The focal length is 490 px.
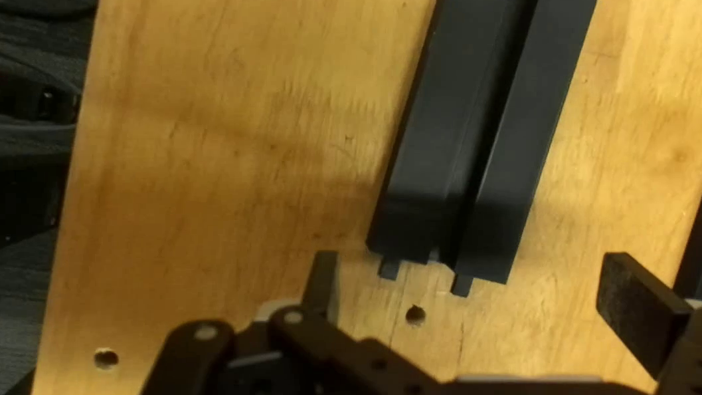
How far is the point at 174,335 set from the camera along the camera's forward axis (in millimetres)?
106

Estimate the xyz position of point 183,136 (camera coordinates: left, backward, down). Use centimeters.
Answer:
(6.7, -20.0, -2.4)

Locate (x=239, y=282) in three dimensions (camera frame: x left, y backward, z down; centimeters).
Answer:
(4.7, -21.0, 3.6)

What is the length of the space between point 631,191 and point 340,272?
0.146m

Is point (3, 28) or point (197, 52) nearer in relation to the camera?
point (197, 52)

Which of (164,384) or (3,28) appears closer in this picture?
(164,384)

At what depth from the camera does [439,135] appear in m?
0.198

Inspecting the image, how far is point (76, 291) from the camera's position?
20.3 centimetres

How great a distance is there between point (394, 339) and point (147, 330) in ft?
0.346

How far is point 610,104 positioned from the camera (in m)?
0.221

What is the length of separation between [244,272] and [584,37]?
0.175 meters

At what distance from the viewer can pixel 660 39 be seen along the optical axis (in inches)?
8.68

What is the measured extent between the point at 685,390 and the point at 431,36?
0.155 m

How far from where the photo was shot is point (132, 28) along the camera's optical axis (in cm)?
19.3

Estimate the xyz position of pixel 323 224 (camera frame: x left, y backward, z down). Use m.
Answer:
(0.012, -0.212, 0.012)

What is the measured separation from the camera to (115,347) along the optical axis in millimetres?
207

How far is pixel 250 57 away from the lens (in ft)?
0.654

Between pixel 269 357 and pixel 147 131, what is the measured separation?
0.403ft

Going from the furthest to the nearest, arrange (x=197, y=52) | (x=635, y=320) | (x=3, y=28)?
(x=3, y=28), (x=197, y=52), (x=635, y=320)

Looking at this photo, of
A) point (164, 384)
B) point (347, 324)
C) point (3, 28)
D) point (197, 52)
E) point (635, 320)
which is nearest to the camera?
point (164, 384)

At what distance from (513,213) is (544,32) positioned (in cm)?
7.7

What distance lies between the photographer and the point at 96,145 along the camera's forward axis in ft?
0.644

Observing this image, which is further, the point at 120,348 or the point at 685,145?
the point at 685,145
